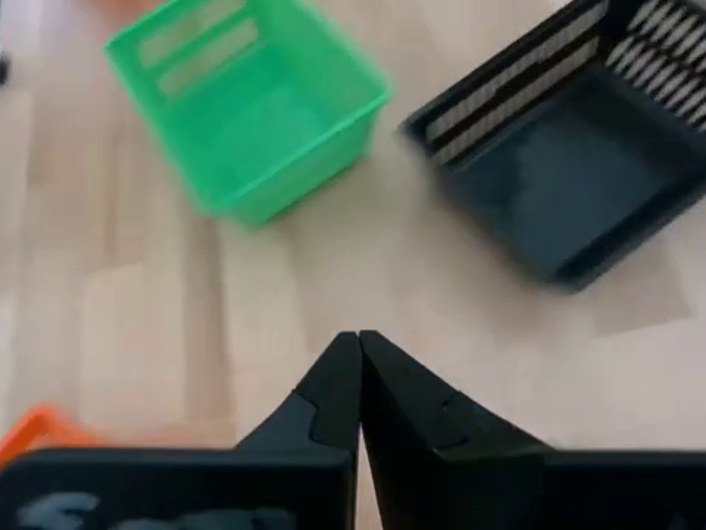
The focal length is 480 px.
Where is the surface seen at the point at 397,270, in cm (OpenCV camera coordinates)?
(2.4, 0.3, 26.2)

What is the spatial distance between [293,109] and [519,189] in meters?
0.15

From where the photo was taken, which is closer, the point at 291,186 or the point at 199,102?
the point at 291,186

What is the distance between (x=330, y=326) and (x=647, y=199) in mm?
178

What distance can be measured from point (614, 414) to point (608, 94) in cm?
17.8

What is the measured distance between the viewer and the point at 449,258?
262 millimetres

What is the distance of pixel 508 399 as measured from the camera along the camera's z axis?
0.764 feet

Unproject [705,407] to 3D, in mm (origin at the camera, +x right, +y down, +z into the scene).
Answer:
(155, 63, 224)

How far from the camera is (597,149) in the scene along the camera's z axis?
275 millimetres

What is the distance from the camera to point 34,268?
0.29 m

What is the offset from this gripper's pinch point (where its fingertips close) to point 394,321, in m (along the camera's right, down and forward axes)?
(0.021, 0.010, 0.143)

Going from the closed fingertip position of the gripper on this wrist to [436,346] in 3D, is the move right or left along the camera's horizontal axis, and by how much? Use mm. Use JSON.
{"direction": "right", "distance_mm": 41}

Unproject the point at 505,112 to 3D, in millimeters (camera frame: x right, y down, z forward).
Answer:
(84, -84, 273)

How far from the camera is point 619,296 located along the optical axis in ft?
0.81

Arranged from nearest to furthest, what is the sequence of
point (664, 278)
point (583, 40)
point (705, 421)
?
point (705, 421)
point (664, 278)
point (583, 40)

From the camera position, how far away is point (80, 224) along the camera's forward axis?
11.67 inches

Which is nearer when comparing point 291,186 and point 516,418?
point 516,418

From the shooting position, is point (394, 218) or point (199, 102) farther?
point (199, 102)

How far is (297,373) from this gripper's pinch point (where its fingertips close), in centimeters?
14.6

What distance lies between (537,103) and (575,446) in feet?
0.61

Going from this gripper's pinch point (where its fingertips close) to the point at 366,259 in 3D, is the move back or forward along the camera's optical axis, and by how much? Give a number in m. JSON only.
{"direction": "forward", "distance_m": 0.157}

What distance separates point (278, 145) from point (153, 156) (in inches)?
3.41

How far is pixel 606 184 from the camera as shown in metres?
0.27

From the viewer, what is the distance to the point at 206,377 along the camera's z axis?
252 mm

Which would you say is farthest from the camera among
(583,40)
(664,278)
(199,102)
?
(199,102)

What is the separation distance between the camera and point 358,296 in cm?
25.9

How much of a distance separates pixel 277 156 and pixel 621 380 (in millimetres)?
221
